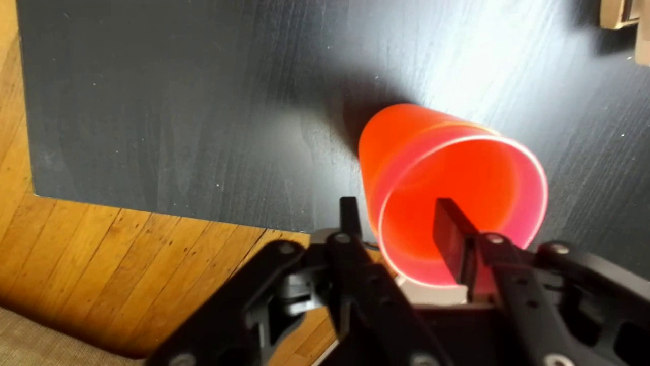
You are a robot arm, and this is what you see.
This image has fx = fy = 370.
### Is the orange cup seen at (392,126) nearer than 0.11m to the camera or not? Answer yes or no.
No.

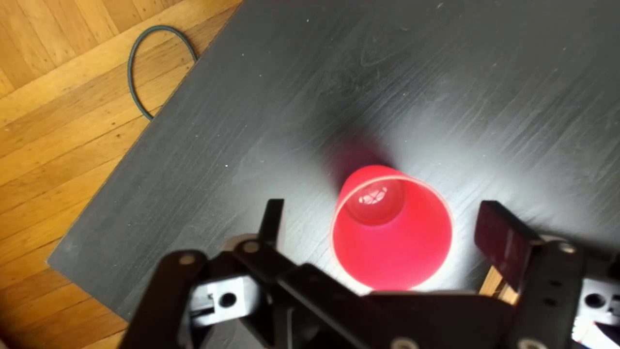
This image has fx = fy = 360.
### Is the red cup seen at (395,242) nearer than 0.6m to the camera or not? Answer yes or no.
Yes.

